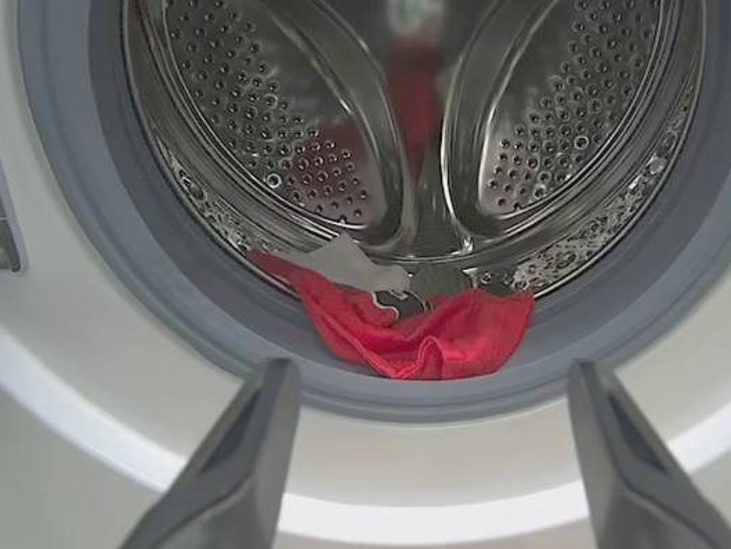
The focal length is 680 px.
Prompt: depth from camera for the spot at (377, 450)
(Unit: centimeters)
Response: 39.3

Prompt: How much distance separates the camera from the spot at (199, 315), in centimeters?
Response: 35.0

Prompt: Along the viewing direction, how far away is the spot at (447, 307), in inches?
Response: 13.6

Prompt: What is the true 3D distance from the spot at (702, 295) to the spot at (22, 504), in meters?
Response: 0.394

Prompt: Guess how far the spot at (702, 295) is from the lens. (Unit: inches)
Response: 12.5

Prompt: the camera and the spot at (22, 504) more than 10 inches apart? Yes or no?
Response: Yes.

